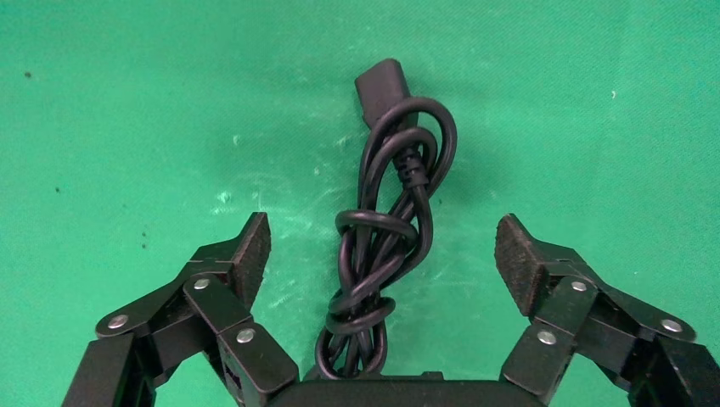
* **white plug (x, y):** Not in the image.
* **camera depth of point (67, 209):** 20 cm.
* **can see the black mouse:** No.
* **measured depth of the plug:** 17 cm.
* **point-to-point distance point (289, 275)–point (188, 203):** 7 cm.
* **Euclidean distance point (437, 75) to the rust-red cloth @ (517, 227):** No rust-red cloth visible.
